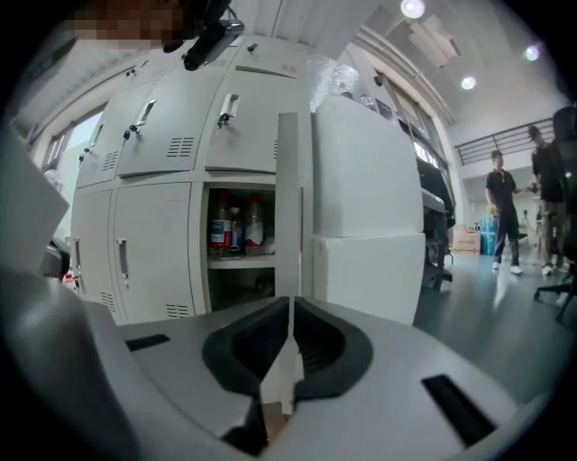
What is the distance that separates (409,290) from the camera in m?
0.407

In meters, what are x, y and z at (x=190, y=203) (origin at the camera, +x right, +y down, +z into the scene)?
(-0.245, -0.068, 0.288)

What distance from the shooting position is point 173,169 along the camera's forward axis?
0.270 m

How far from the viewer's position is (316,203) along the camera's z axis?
1.309 ft

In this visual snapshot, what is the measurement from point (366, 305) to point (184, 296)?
500 mm

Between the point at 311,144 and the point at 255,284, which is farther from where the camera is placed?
the point at 255,284

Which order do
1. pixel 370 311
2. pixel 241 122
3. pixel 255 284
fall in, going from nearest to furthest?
pixel 241 122 → pixel 370 311 → pixel 255 284

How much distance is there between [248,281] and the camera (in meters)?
0.692

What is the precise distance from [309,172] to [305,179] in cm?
2.8

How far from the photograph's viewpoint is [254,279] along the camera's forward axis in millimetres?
700

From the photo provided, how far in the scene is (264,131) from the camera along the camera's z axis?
1.095ft

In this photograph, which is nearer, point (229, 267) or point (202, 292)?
point (202, 292)

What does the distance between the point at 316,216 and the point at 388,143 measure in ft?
1.396

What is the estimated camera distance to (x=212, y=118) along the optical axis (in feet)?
0.973

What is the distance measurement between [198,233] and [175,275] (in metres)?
0.126

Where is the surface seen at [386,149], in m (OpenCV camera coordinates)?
(0.360, -0.303, 0.404)

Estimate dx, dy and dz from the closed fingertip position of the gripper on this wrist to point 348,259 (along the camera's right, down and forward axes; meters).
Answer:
(0.152, 0.020, 0.213)

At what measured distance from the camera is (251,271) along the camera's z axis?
2.291ft

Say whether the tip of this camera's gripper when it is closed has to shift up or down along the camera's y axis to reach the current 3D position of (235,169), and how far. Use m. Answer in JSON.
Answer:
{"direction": "up", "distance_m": 0.208}

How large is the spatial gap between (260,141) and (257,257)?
0.352 metres

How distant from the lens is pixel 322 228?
0.380m

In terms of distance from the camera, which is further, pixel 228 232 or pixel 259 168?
pixel 228 232

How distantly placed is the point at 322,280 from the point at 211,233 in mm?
353

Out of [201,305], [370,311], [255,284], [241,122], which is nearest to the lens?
[201,305]

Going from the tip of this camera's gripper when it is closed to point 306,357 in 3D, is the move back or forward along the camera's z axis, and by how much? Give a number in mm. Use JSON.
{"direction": "back", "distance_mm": 26}

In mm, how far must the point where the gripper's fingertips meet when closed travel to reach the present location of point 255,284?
647

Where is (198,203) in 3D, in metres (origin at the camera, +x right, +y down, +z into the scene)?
(-0.224, -0.065, 0.294)
